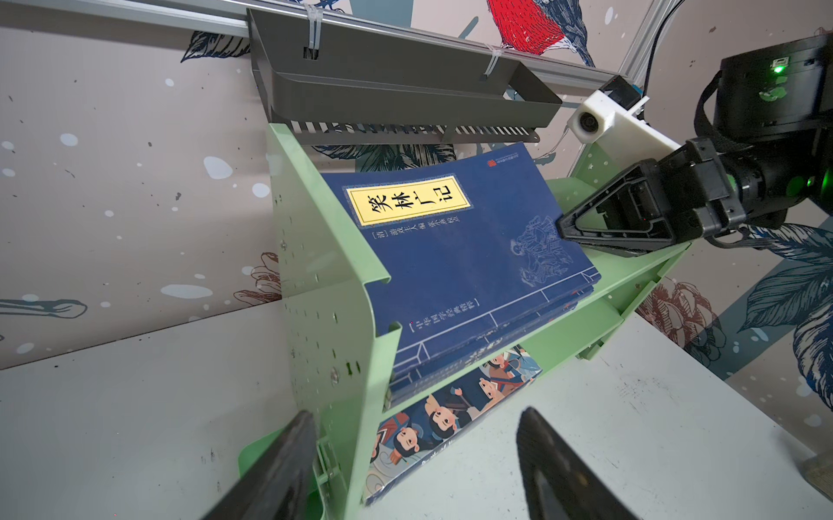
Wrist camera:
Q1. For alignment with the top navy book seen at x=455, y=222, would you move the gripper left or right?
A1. right

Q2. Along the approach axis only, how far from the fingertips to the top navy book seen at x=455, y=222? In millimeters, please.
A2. 135 mm

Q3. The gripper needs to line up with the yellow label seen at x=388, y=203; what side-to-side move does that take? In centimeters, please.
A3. left: 1.5 cm

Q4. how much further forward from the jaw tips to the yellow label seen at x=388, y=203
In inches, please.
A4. 5.2 in

